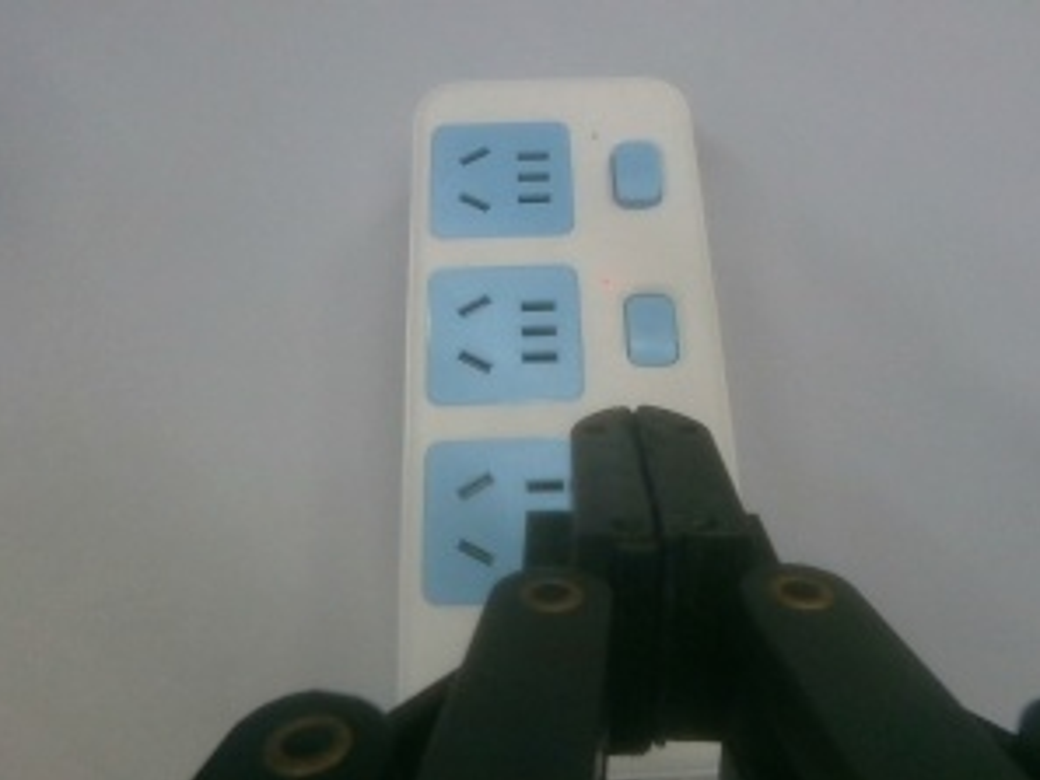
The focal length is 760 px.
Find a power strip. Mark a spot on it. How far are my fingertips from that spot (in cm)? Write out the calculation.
Where the fingertips would meet: pixel (625, 477), depth ≈ 11.2 cm
Power strip: pixel (565, 330), depth ≈ 17.2 cm
Forward = object depth - fingertip depth = 17.2 - 11.2 = 6.0 cm
Right of the fingertips ≈ -0.9 cm
Down from the fingertips ≈ -2.9 cm
Distance = √(forward² + right² + down²) = √(6.0² + (-0.9)² + (-2.9)²) = 6.7 cm
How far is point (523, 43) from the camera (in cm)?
23.6
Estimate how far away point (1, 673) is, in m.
0.170
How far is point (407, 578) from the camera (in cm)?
15.2
